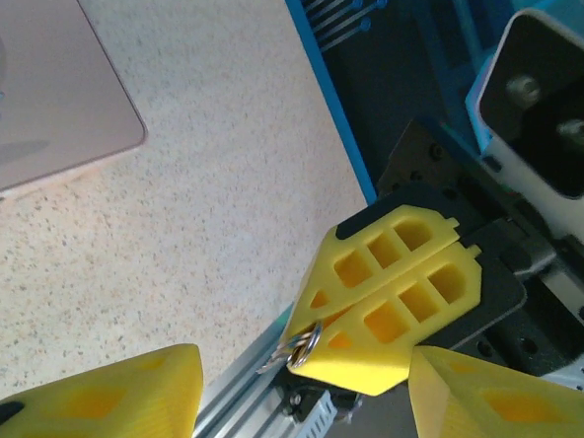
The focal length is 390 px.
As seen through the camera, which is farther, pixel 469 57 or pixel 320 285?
pixel 469 57

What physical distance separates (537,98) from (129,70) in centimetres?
40.0

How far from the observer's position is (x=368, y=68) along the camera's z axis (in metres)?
0.67

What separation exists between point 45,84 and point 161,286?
7.99 inches

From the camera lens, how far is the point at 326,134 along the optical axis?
648 mm

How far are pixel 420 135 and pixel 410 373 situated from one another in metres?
0.09

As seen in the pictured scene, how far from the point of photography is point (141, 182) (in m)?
0.39

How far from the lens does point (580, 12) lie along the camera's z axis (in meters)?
0.09

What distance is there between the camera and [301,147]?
0.59 metres

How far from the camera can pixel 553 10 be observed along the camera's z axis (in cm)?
8.9

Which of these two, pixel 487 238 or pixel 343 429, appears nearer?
pixel 487 238

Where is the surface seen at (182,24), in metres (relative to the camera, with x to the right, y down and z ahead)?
(-0.132, -0.236, 0.467)

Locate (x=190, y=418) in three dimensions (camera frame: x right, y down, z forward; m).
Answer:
(-0.023, 0.045, 0.086)

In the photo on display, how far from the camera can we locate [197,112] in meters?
0.46

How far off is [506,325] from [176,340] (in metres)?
0.32

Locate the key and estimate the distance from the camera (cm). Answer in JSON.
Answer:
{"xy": [296, 350], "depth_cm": 11.2}

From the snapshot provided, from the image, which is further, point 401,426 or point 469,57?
point 401,426

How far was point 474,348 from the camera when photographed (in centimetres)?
15.0
